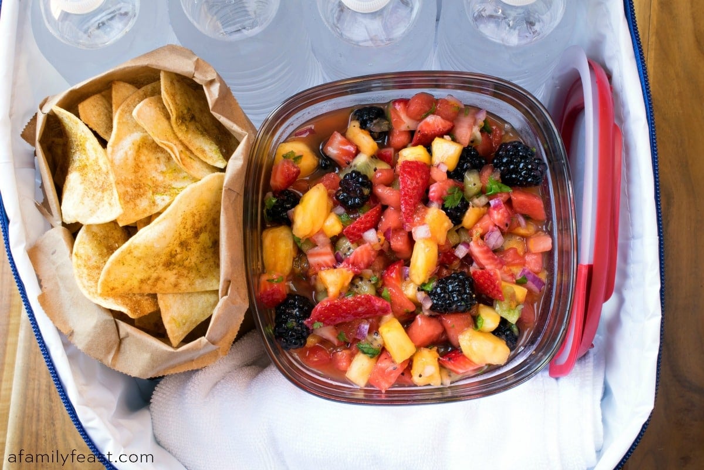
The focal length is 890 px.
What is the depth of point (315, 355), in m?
0.474
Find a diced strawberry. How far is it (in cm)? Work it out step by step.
Location: (348, 309)
Opposite edges: (303, 321), (388, 303)
Size in the image = √((388 - 303)² + (321 - 303)²) = 87 px
Actual size ≈ 4.4 cm
Depth = focal length × actual size / size in the image = 890 × 4.4 / 87 = 45.0 cm
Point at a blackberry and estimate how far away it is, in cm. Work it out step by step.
Location: (292, 321)
Opposite edges: (288, 349), (296, 294)
Size in the image = √((296 - 288)² + (349 - 294)²) = 56 px
Actual size ≈ 2.9 cm
Depth = focal length × actual size / size in the image = 890 × 2.9 / 56 = 46.1 cm
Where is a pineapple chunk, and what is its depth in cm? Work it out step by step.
Location: (311, 211)
Opposite edges: (298, 237), (324, 186)
Size in the image = √((324 - 298)² + (237 - 186)²) = 57 px
Actual size ≈ 2.9 cm
Depth = focal length × actual size / size in the image = 890 × 2.9 / 57 = 45.3 cm
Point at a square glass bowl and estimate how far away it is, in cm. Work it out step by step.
Location: (553, 198)
Opposite edges: (303, 94), (550, 359)
Size in the image = √((550 - 303)² + (359 - 94)²) = 362 px
Actual size ≈ 19.3 cm
Depth = focal length × actual size / size in the image = 890 × 19.3 / 362 = 47.5 cm
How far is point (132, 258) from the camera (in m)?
0.433
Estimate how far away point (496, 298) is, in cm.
45.6
